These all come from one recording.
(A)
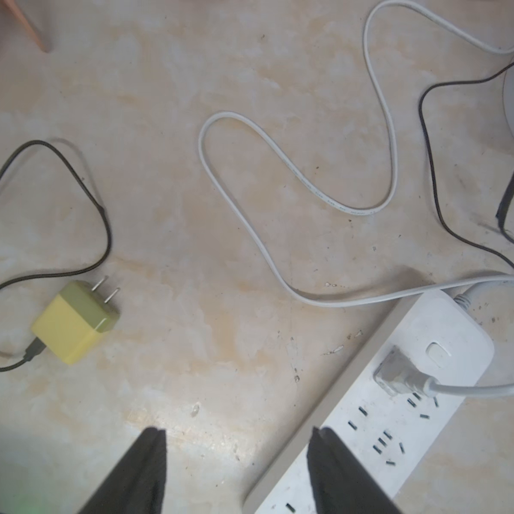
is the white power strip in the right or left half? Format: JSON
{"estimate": "right"}
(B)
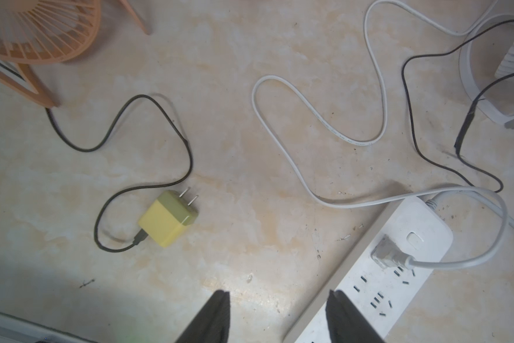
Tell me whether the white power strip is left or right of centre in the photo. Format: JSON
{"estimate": "right"}
